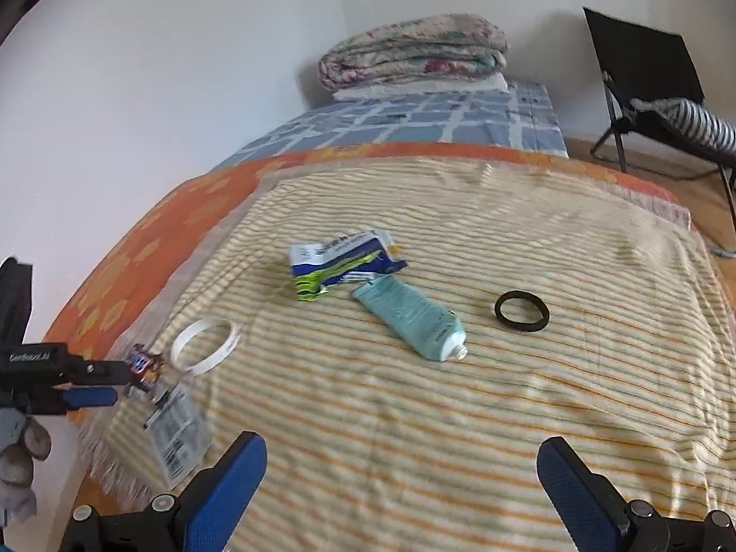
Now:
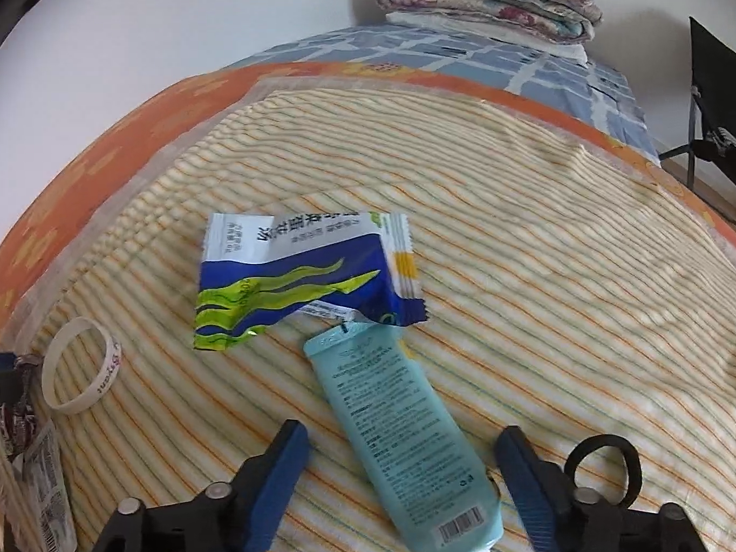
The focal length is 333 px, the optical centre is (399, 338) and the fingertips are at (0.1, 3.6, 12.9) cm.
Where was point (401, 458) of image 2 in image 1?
[411, 317]
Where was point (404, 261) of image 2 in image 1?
[392, 249]
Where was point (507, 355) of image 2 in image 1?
[453, 275]
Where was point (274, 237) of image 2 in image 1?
[325, 251]
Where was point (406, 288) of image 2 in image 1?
[395, 258]
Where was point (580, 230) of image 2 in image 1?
[489, 213]
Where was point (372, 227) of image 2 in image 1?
[373, 236]
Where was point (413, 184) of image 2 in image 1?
[388, 217]
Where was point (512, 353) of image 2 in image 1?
[455, 273]
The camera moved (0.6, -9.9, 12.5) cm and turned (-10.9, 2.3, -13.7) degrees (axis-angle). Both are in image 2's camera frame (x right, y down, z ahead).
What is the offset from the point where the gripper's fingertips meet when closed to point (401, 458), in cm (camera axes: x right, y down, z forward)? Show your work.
Same point in image 1: (411, 317)
Lens distortion: small
Without the rotation = (411, 317) rotated by (10.9, -2.3, 13.7) degrees = (410, 254)
Disparity in y = 254 − 458 = -204 px
Pixels from centre = 254 − 338 = -84 px
Depth = (focal length × move down − pixels from centre × move ahead) / disparity = (333 × (-9.9) − (-84) × 12.5) / (-204) = (-3296.7 − (-1050)) / (-204) = -2246.7 / (-204) = 11.0 cm
Right of the camera ≈ 0.1 cm
Down from the camera ≈ 4.2 cm
Offset = (right, down, depth) − fingertips = (0.1, 4.2, 11.0) − (0.1, 3.6, 12.9) = (0.0, 0.6, -1.9) cm
Is that point where the fingertips would close? yes
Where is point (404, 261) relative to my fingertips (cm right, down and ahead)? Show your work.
Same point in image 1: (392, 249)
Lens distortion: small
Without the rotation = (392, 249) rotated by (10.9, -2.3, 13.7) degrees = (408, 176)
Disparity in y = 176 − 261 = -85 px
Pixels from centre = 176 − 338 = -162 px
Depth = (focal length × move down − pixels from centre × move ahead) / disparity = (333 × (-9.9) − (-162) × 12.5) / (-85) = (-3296.7 − (-2025)) / (-85) = -1271.7 / (-85) = 15.0 cm
Right of the camera = (x − centre x) × depth / focal length = (404 − 399) × 15.0 / 333 = 0.2 cm
Down from the camera = (y − centre y) × depth / focal length = (261 − 338) × 15.0 / 333 = -3.5 cm
Offset = (right, down, depth) − fingertips = (0.2, -3.5, 15.0) − (0.1, 3.6, 12.9) = (0.1, -7.1, 2.1) cm
Is that point where the fingertips would close? no
